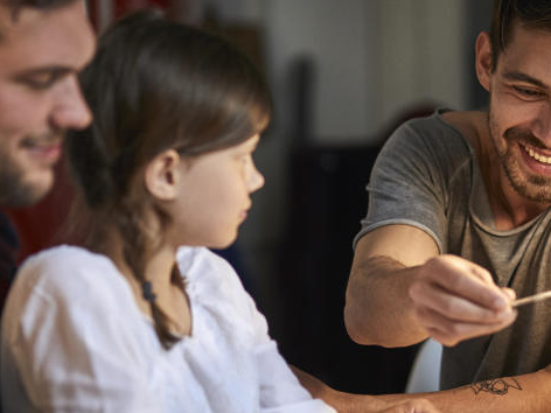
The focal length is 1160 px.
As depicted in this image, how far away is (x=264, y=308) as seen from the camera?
5483 millimetres

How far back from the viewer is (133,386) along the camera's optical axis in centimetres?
121

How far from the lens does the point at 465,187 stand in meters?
2.09

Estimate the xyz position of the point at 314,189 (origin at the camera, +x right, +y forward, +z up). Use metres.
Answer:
(0.17, 5.07, 0.07)

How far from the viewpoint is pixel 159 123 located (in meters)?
1.38

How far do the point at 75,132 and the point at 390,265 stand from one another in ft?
2.27

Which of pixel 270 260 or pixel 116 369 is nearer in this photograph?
pixel 116 369

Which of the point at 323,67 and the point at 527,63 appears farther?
the point at 323,67

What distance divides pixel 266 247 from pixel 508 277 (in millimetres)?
3519

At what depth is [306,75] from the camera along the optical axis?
214 inches

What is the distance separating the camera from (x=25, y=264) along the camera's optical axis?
4.24ft

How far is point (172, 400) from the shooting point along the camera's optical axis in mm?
1375

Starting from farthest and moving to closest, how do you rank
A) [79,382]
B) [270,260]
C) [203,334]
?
[270,260], [203,334], [79,382]

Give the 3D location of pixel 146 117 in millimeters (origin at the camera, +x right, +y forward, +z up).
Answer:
(-153, 1376, 106)

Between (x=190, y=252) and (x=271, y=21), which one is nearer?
(x=190, y=252)

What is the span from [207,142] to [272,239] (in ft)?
13.5

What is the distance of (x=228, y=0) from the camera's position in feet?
18.0

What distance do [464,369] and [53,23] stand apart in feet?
3.76

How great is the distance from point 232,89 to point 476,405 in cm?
63

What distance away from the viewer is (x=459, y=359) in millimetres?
2114

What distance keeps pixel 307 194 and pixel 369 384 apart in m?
0.95

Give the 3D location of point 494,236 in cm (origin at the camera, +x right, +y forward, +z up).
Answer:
(38, 203, -5)

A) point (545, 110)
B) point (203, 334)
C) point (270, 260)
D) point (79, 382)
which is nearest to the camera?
point (79, 382)
